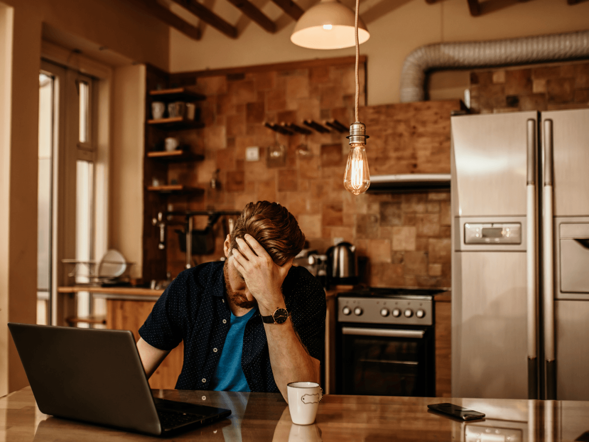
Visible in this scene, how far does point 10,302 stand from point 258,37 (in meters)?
2.58

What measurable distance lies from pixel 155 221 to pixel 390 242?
1.69 m

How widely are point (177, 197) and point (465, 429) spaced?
3.59m

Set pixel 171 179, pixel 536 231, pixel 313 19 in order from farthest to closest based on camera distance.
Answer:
1. pixel 171 179
2. pixel 536 231
3. pixel 313 19

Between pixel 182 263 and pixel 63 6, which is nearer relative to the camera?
pixel 63 6

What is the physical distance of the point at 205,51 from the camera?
457 cm

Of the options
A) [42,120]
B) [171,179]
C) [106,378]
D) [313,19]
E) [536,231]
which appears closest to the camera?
[106,378]

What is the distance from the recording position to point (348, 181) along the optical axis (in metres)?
1.50

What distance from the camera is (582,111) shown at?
9.82 feet

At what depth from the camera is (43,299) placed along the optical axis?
379 centimetres

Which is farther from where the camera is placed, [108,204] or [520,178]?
[108,204]

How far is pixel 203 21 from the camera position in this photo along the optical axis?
164 inches

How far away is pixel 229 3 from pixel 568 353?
3.28 meters

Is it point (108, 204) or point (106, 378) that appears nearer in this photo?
point (106, 378)

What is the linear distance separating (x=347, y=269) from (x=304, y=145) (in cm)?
98

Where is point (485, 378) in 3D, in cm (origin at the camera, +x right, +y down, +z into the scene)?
(97, 80, 311)

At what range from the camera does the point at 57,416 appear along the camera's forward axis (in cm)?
128

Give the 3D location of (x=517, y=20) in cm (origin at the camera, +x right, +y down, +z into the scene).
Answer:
(142, -128, 393)

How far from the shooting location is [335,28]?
2.57 m

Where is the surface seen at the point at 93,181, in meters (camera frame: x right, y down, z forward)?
(-1.44, -0.29, 4.21)

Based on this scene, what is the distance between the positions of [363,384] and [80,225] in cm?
218

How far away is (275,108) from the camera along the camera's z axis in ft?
14.3

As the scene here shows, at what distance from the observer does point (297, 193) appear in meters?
4.27
